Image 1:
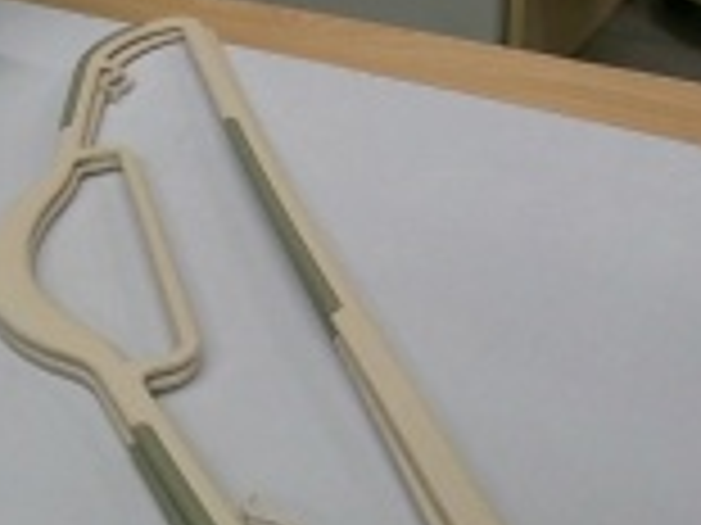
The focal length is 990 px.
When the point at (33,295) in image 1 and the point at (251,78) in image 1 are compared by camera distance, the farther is the point at (251,78) in image 1.
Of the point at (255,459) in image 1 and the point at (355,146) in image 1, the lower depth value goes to the point at (255,459) in image 1.
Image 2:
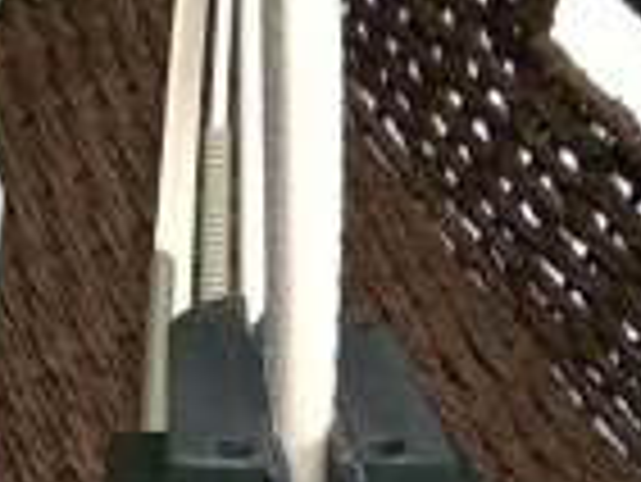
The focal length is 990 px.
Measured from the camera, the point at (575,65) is 0.249 metres away.
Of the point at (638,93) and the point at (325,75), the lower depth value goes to the point at (325,75).
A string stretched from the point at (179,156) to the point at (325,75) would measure 0.208 metres.
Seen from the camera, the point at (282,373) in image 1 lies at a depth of 0.322 metres.
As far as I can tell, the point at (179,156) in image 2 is 0.287 metres from the camera.
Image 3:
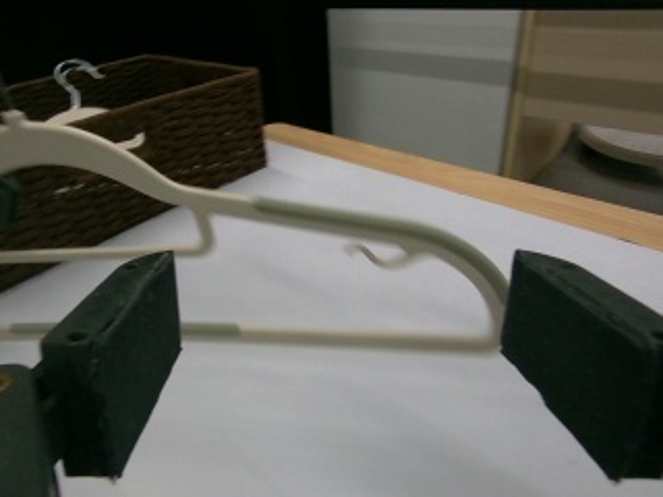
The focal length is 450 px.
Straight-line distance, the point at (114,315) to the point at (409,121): 1.679 metres.
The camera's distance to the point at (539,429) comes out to 0.251 metres.
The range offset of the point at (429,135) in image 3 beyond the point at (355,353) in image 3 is 1.329 metres.
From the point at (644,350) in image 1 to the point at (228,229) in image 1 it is 0.162 metres.
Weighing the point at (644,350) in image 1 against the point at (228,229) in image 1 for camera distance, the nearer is the point at (644,350) in image 1.
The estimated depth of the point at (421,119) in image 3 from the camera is 1.616 metres.
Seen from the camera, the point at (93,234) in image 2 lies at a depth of 0.276 metres.
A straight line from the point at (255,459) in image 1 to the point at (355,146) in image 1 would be 0.185 metres long.
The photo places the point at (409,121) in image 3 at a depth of 1.650 metres.
